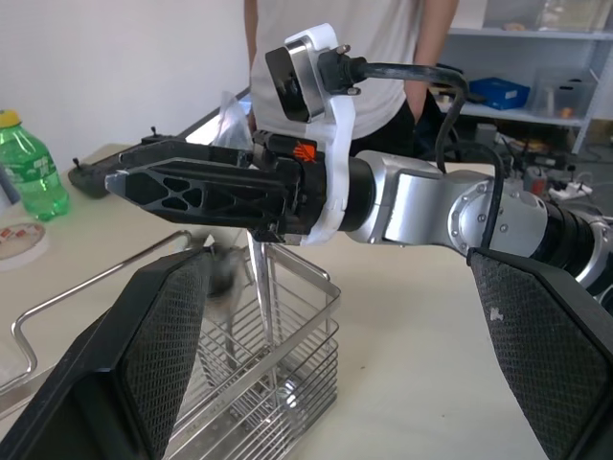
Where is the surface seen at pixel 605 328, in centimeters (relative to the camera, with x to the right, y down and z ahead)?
(5.0, 1.6, 6.2)

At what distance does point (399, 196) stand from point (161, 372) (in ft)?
0.607

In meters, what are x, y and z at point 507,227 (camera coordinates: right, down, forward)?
(0.125, -0.003, 0.234)

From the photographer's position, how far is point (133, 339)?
0.061m

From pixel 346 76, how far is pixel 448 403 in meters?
0.274

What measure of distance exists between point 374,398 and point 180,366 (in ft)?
0.917

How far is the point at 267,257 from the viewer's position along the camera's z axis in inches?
10.53

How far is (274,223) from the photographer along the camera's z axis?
0.182 meters

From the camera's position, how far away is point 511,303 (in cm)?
8.2

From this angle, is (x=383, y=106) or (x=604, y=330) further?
(x=383, y=106)

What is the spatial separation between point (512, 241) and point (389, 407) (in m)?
0.171

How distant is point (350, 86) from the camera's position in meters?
0.184

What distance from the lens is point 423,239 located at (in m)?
0.240

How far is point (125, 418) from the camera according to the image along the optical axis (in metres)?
0.060

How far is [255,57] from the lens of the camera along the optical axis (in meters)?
0.853

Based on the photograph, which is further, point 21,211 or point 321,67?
point 21,211

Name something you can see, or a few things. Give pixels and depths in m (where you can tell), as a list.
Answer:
- thin shiny metal spoon (263,306): 0.269 m
- person (345,37)

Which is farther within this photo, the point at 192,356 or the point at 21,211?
the point at 21,211
